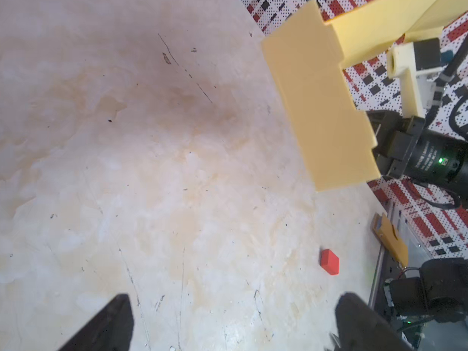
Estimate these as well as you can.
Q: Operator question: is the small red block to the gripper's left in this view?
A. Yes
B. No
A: B.
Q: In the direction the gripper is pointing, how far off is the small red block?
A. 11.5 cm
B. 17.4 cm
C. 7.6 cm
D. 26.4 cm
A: D.
